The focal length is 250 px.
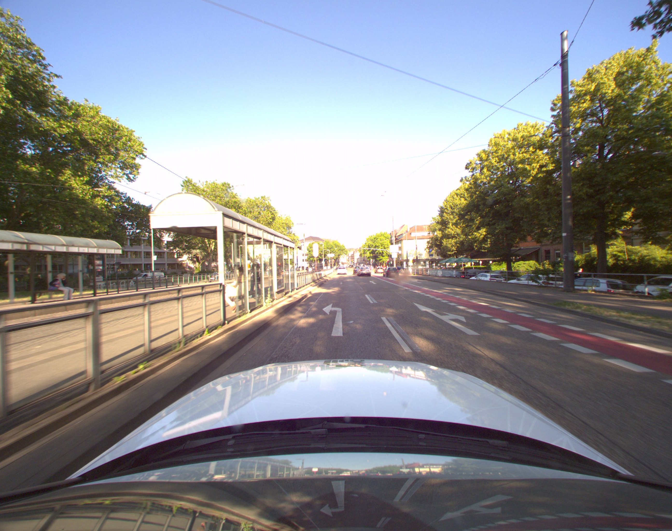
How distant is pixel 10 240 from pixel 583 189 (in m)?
30.9

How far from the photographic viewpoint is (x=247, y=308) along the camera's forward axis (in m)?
7.08

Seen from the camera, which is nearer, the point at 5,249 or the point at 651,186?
the point at 5,249

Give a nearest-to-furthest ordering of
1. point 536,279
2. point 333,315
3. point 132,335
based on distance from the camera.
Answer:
point 132,335
point 333,315
point 536,279

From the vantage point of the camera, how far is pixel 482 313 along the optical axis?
7.99 metres

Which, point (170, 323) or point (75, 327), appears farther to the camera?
point (75, 327)

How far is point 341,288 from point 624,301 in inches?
526

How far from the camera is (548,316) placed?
7.34 m

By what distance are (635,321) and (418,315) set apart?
5.03 meters

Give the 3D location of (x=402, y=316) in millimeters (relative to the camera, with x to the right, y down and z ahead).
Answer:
(1862, 1560, 7582)

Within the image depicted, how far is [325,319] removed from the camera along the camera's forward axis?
7334mm

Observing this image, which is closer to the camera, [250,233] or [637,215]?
[250,233]

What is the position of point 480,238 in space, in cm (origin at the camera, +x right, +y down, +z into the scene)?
(1487, -264, 2673)

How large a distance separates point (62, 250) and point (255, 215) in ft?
153

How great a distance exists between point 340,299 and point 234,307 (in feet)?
17.6

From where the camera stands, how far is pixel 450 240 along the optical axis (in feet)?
169

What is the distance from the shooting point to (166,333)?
4924mm

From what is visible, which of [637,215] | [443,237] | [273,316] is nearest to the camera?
[273,316]

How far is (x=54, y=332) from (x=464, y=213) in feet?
116

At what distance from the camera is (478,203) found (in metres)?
30.3

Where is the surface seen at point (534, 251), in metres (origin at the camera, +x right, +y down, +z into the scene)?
(33.12, -2.11, 42.95)

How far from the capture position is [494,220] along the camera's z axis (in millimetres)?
27580

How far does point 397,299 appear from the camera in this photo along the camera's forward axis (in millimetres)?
11391
